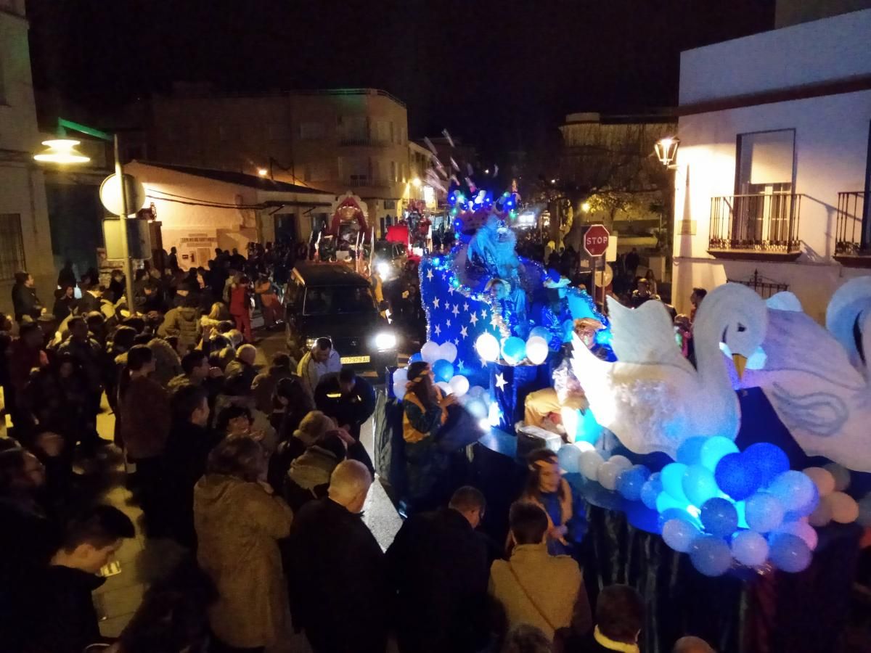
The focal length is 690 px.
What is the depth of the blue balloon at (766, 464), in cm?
418.0
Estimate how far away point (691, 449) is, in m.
4.57
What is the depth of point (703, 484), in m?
4.38
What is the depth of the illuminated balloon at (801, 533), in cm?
414.5
